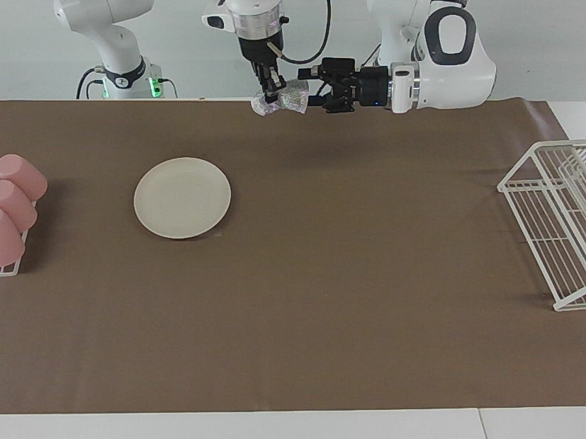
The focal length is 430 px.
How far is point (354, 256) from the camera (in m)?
0.968
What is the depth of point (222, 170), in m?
1.091
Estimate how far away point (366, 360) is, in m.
0.841
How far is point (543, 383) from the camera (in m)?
0.823
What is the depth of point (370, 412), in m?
0.782
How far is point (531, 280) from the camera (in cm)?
94.5
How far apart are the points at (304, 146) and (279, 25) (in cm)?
50.4
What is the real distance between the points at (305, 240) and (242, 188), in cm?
20.3
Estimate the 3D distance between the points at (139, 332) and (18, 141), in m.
0.633
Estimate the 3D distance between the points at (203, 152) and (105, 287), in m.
0.413
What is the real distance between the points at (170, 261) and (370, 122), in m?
0.660
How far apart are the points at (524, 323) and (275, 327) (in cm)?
50.7
